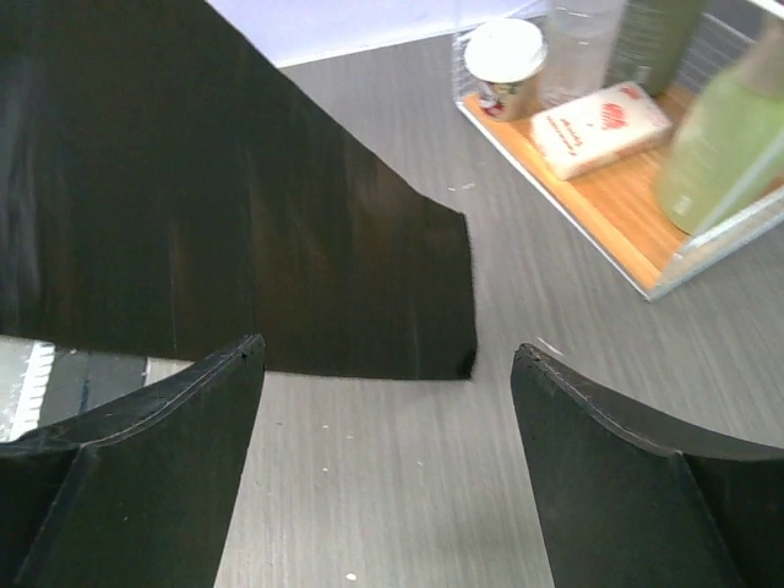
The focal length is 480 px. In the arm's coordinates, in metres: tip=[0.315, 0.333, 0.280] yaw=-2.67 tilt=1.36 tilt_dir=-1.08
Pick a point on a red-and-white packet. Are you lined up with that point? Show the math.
Red-and-white packet: at (605, 123)
Going straight down, the gripper lands at: (427, 469)
Error right in the image ≈ 0.182 m
Error up in the image ≈ 0.301 m
Image right, in the arm's axes = (cos(yaw), sin(yaw)) = (cos(-2.67), sin(-2.67)) = (-0.891, -0.454)
Image up, in the arm's axes = (-sin(yaw), cos(yaw)) = (0.454, -0.891)
Move = error right × image right + error up × image up = 0.182 × (-0.891, -0.454) + 0.301 × (0.454, -0.891) = (-0.026, -0.351) m
New position = tip + move = (0.315, 0.333) + (-0.026, -0.351) = (0.289, -0.018) m
Distance to move = √((-0.026)² + (-0.351)²) = 0.352 m
Lined up (within 0.02 m)? 0.352 ≥ 0.02, so no
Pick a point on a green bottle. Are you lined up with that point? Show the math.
Green bottle: at (723, 135)
Going straight down, the gripper lands at: (427, 469)
Error right in the image ≈ 0.226 m
Error up in the image ≈ 0.207 m
Image right, in the arm's axes = (cos(yaw), sin(yaw)) = (cos(-2.67), sin(-2.67)) = (-0.891, -0.454)
Image up, in the arm's axes = (-sin(yaw), cos(yaw)) = (0.454, -0.891)
Move = error right × image right + error up × image up = 0.226 × (-0.891, -0.454) + 0.207 × (0.454, -0.891) = (-0.107, -0.287) m
New position = tip + move = (0.315, 0.333) + (-0.107, -0.287) = (0.208, 0.046) m
Distance to move = √((-0.107)² + (-0.287)²) = 0.306 m
Lined up (within 0.02 m)? 0.306 ≥ 0.02, so no
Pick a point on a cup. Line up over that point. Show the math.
Cup: at (505, 50)
Going straight down, the gripper lands at: (427, 469)
Error right in the image ≈ 0.090 m
Error up in the image ≈ 0.362 m
Image right, in the arm's axes = (cos(yaw), sin(yaw)) = (cos(-2.67), sin(-2.67)) = (-0.891, -0.454)
Image up, in the arm's axes = (-sin(yaw), cos(yaw)) = (0.454, -0.891)
Move = error right × image right + error up × image up = 0.090 × (-0.891, -0.454) + 0.362 × (0.454, -0.891) = (0.084, -0.363) m
New position = tip + move = (0.315, 0.333) + (0.084, -0.363) = (0.399, -0.030) m
Distance to move = √(0.084² + (-0.363)²) = 0.373 m
Lined up to begin with (within 0.02 m)? 0.373 ≥ 0.02, so no
